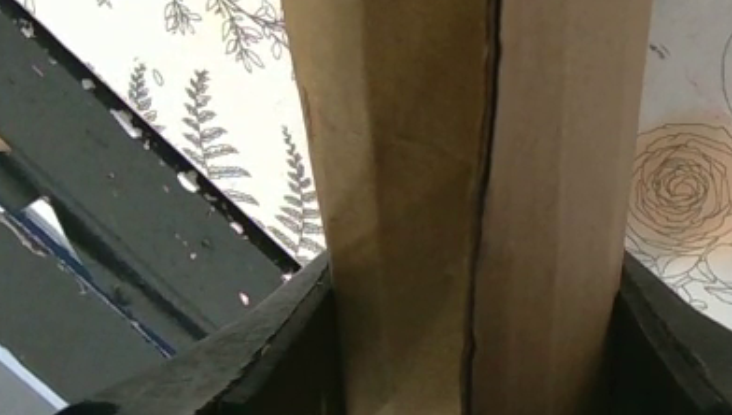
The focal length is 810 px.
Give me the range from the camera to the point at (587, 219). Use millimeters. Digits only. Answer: 103
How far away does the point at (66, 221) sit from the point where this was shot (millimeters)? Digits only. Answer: 284
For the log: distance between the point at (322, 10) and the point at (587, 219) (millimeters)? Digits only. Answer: 43
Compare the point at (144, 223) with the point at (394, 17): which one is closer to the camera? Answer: point at (394, 17)
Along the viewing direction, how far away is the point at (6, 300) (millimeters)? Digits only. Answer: 310
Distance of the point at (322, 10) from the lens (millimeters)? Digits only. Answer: 99
